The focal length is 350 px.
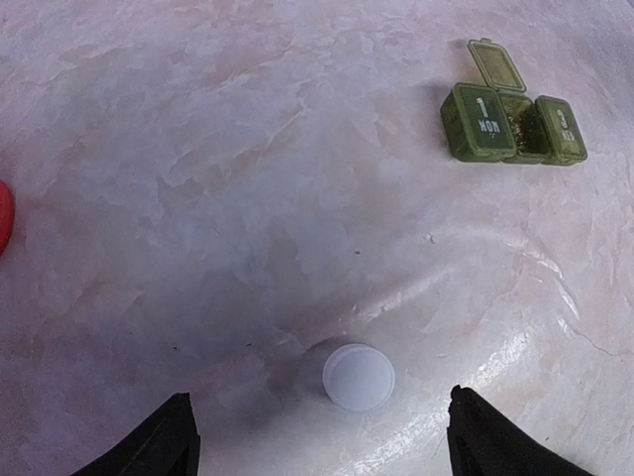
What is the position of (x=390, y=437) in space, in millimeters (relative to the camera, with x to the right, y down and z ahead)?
(33, 90, 139)

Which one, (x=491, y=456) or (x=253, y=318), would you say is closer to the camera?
(x=491, y=456)

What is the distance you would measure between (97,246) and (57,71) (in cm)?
12.1

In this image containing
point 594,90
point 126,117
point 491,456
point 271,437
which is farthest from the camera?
point 594,90

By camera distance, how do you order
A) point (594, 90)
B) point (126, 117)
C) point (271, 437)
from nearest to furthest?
point (271, 437) → point (126, 117) → point (594, 90)

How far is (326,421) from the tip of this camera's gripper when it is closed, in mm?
53

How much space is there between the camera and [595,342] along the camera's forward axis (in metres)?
0.16

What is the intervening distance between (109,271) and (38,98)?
0.12 m

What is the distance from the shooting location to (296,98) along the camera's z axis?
16.8cm

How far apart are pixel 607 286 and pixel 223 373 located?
0.758 feet

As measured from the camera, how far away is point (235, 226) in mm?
151

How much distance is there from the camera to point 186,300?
5.59 inches

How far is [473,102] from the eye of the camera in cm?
15.2

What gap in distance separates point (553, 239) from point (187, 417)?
0.653 ft

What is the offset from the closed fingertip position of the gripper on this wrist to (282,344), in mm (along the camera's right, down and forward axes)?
(-16, -6, 49)

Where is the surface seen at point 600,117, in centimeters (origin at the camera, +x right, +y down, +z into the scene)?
(22.3, -9.6, 20.1)

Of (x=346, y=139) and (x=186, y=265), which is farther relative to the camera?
(x=346, y=139)

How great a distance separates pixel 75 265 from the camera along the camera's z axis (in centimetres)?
13.8

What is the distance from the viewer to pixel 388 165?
0.17m

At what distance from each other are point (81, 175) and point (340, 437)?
176 mm

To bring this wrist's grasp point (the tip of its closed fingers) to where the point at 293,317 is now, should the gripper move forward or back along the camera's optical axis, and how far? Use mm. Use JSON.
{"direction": "forward", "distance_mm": 52}

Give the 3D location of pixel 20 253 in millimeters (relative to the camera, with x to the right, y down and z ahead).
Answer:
(-153, 8, 134)

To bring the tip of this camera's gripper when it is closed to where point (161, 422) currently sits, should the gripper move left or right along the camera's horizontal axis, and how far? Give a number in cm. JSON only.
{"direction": "left", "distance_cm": 4.0}

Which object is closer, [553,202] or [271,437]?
[271,437]

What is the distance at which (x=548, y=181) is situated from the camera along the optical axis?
0.18 metres

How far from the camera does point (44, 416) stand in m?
0.12

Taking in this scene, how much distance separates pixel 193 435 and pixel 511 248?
0.551ft
